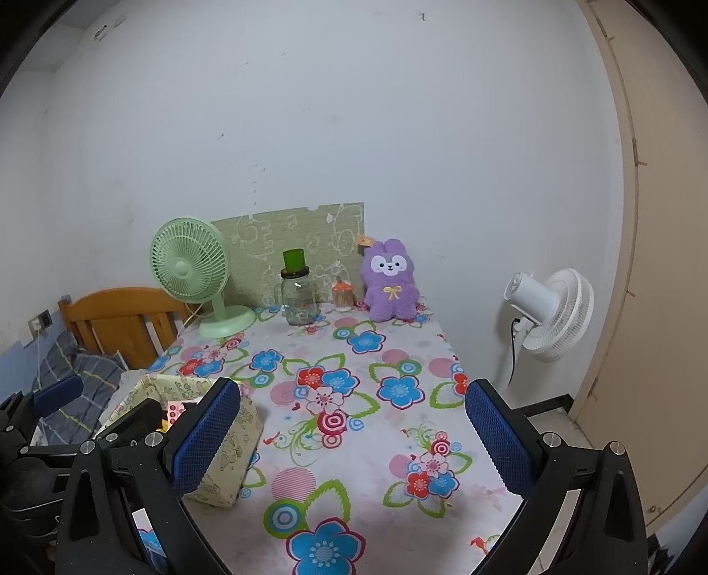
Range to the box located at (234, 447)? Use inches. 11.2 in.
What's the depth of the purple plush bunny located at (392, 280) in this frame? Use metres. 0.672 m.
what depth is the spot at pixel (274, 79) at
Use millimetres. 552 mm.
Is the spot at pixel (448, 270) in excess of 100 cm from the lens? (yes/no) No.
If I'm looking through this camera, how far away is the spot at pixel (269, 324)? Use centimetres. 71.2 cm.
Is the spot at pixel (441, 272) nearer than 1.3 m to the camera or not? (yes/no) Yes.
